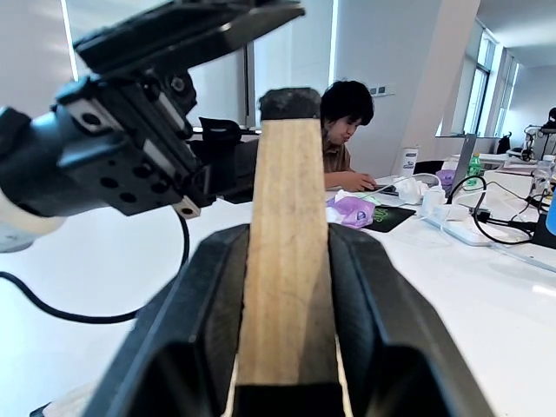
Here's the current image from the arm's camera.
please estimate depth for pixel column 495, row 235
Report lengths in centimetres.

60.0cm

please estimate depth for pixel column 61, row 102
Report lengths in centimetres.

12.7cm

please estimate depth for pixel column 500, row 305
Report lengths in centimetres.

37.4cm

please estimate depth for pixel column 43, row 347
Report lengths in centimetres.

28.3cm

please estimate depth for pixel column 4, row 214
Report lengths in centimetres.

15.3cm

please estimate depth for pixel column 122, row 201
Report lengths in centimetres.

15.4cm

